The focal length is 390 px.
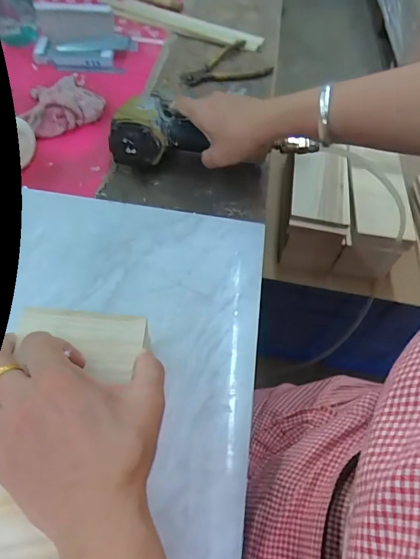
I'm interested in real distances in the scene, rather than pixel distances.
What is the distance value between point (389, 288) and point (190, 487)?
575 mm

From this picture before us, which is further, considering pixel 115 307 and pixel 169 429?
pixel 115 307

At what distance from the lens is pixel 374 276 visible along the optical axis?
735mm

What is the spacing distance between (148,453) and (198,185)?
13.86 inches

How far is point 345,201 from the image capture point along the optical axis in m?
0.709

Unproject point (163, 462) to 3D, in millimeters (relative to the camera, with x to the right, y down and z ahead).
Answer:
(-38, 149, 317)

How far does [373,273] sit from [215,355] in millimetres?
477

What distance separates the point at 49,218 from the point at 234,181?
0.230 meters

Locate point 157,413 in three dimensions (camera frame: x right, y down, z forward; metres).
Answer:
(-0.034, 0.086, 0.251)

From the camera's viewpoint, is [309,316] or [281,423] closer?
[281,423]

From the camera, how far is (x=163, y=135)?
47.6 cm

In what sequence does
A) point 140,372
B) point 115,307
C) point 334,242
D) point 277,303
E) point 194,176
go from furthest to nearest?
point 277,303 > point 334,242 > point 194,176 > point 115,307 > point 140,372

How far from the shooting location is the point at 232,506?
0.305m

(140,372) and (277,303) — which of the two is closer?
(140,372)

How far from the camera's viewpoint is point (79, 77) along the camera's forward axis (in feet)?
2.020

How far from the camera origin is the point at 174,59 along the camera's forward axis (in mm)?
672

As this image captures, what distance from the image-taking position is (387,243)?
2.201 feet

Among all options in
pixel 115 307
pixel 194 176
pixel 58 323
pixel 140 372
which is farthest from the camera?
pixel 194 176

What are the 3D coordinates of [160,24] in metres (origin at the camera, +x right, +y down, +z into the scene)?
(-0.091, -0.466, 0.713)

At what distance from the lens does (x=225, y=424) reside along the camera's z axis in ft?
1.120

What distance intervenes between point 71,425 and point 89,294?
7.51 inches

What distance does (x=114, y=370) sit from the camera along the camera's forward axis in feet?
0.972

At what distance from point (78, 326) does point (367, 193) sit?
0.608 m
